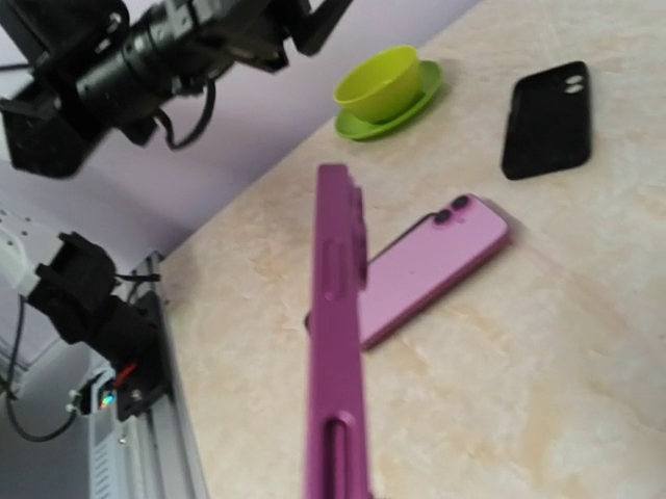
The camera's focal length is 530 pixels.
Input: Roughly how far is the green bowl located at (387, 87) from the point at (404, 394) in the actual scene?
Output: I'd say 0.353 m.
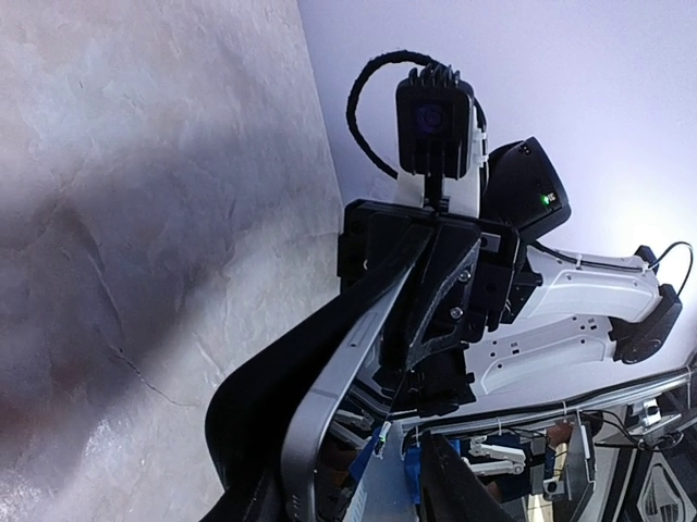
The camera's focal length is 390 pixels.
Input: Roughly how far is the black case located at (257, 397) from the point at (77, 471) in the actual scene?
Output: I'd say 0.096 m.
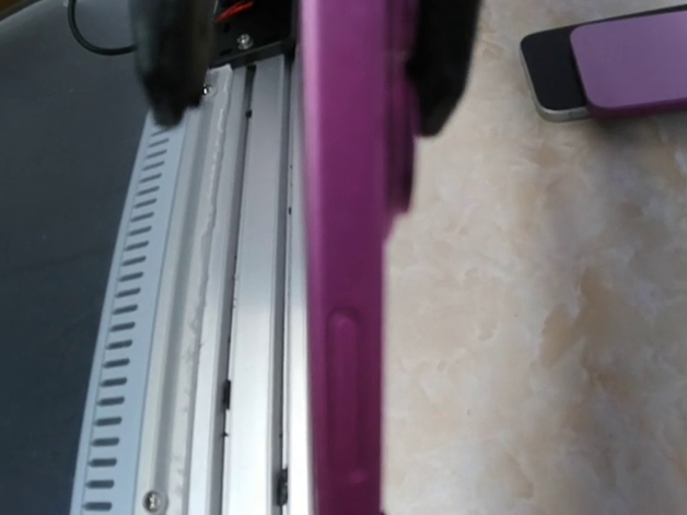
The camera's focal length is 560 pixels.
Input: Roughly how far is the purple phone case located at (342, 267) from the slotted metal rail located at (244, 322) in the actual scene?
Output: I'd say 0.230 m.
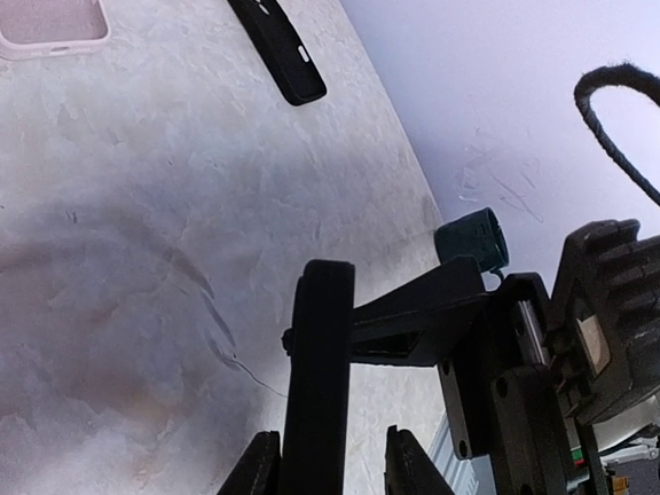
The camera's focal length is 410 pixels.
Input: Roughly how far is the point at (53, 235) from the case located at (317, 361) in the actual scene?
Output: I'd say 0.141 m.
